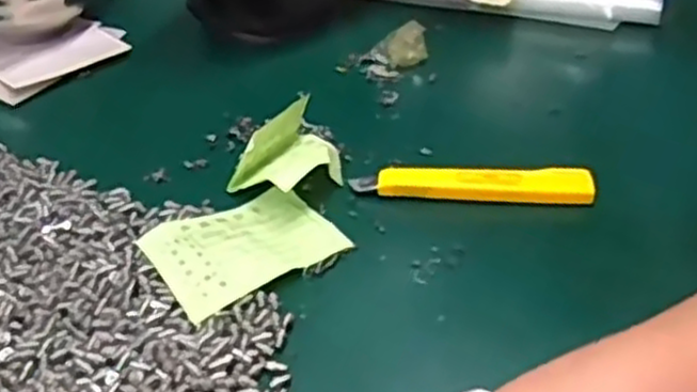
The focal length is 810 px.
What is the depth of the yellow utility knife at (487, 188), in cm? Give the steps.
Edge pixels: (349, 186), (595, 186)
True size across the view: about 13.5 cm
Apparent size = 595 - 349 = 246 px
Depth = focal length * true size / apparent size = 810 * 13.5 / 246 = 44.5 cm
